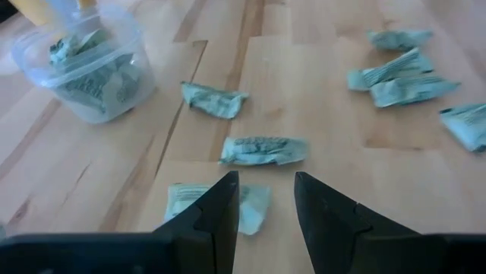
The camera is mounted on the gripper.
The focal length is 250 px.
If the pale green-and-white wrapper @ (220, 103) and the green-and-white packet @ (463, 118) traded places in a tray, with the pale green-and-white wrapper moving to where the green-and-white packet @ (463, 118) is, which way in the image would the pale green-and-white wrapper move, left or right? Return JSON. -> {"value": "right"}
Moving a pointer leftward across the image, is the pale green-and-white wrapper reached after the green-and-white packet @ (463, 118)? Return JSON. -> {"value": "yes"}
